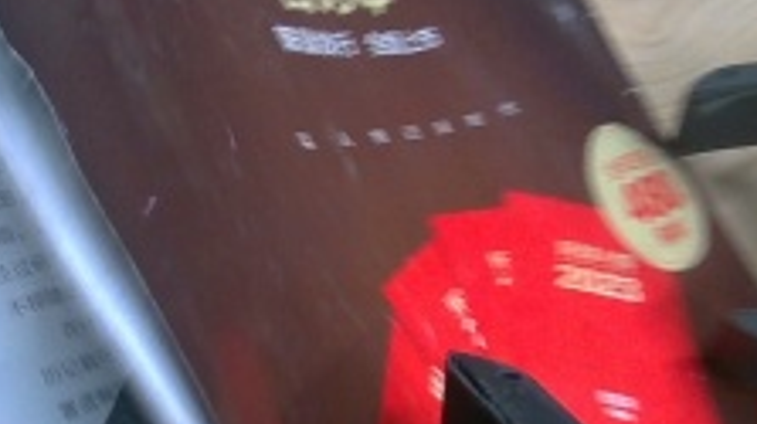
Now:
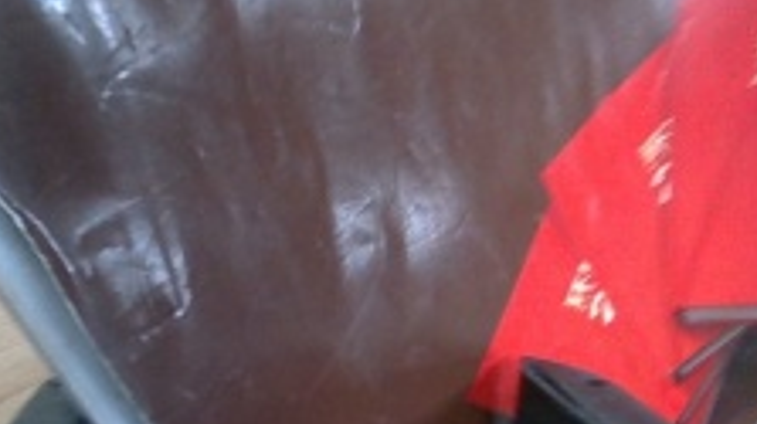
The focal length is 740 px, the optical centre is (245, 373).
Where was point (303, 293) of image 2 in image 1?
moved
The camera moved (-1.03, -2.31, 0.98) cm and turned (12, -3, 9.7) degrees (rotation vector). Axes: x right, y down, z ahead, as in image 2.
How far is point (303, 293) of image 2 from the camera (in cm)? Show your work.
In image 1: it moved, so can't triangulate
Depth ≈ 8.7 cm
